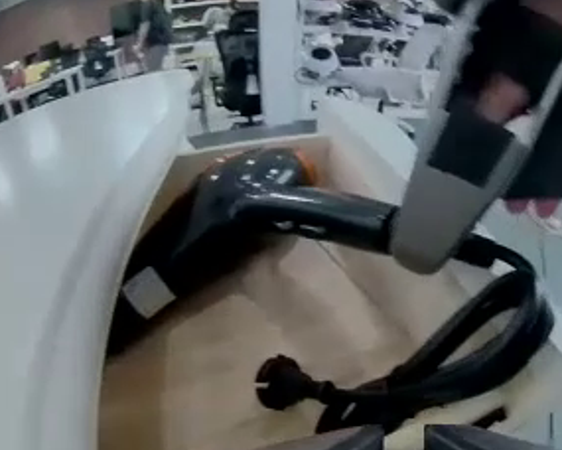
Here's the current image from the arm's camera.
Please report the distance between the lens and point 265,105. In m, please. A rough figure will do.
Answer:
2.40
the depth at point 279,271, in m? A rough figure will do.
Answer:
0.29
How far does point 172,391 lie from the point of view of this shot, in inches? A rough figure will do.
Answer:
8
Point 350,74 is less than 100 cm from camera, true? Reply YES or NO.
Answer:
NO
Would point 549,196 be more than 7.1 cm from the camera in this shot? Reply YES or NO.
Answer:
YES
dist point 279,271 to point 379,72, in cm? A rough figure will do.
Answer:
200
